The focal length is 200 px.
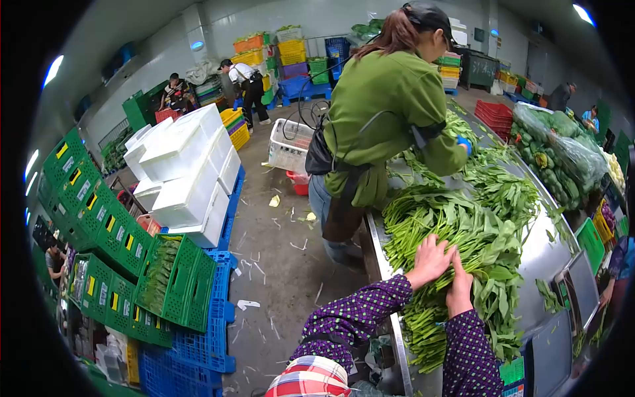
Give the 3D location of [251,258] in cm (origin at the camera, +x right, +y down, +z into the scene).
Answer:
(-71.1, 56.3, 157.7)

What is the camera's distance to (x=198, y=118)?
1.458m

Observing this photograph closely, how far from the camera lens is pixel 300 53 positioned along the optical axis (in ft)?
13.475

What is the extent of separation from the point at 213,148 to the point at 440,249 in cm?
194.4

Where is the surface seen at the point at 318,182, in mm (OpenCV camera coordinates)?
(-56, -35, 725)

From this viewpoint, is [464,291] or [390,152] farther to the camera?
[390,152]

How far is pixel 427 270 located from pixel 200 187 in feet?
5.483

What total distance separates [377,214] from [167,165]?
1568 mm

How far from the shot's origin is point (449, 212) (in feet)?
1.753

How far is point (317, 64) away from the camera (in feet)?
13.403

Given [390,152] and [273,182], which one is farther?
[273,182]

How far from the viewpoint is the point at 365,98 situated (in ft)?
1.604

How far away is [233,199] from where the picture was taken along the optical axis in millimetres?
1998

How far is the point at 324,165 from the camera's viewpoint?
665mm

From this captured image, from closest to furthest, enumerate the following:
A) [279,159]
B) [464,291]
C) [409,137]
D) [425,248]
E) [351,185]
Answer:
1. [464,291]
2. [425,248]
3. [409,137]
4. [351,185]
5. [279,159]

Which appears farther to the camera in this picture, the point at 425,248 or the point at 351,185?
the point at 351,185

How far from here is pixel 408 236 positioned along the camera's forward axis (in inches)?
23.92

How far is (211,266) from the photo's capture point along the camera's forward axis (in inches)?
51.69

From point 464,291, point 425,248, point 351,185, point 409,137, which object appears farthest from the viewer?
point 351,185

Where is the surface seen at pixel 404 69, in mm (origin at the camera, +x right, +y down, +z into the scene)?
(174, -309, 419)

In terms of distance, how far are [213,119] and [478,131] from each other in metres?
2.461

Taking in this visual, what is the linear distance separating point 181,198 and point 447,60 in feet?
19.086

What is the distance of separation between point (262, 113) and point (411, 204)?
3.531 m
